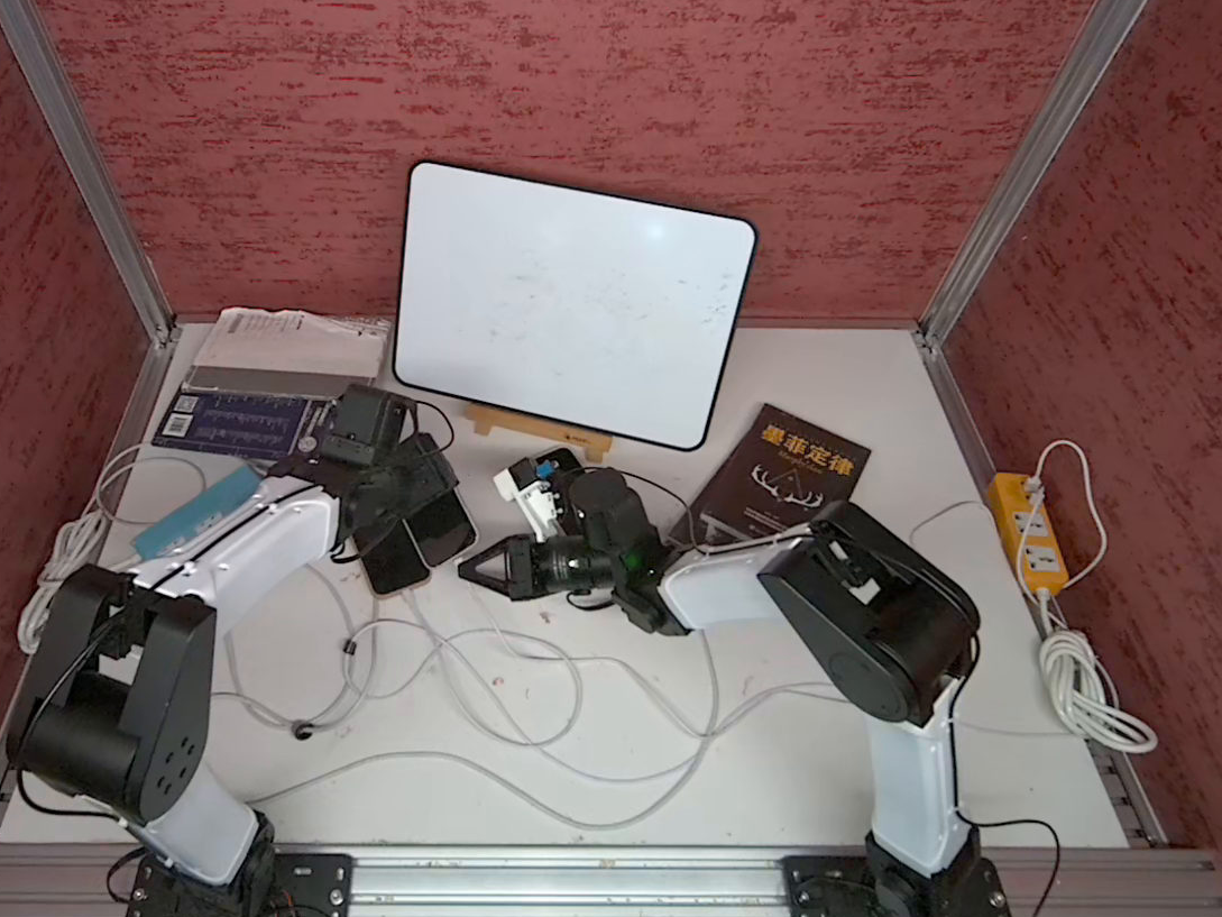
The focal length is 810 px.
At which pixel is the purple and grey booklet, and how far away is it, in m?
(257, 375), 1.119 m
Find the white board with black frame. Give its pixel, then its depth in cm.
(600, 311), 98.2 cm
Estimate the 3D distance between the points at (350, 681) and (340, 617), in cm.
8.2
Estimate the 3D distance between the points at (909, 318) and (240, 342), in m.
1.020
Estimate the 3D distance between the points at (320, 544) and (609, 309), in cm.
48.8
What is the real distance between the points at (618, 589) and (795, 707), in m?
0.269
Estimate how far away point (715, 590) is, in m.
0.675
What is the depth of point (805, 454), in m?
1.055
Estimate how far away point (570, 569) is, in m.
0.829
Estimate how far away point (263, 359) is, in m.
1.153
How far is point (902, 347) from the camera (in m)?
1.220
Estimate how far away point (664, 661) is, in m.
0.907
